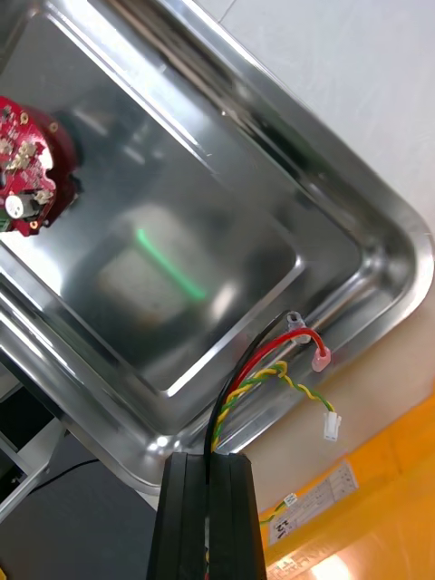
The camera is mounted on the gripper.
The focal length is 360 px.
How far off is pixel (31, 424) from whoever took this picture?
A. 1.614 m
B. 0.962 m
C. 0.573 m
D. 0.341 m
C.
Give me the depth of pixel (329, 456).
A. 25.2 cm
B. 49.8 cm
A.
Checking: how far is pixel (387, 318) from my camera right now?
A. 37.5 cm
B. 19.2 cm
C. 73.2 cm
B.
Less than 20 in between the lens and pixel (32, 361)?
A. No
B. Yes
B.
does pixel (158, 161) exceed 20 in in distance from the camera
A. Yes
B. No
B.
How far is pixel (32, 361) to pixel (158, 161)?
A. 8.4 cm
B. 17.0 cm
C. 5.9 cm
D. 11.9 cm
B.
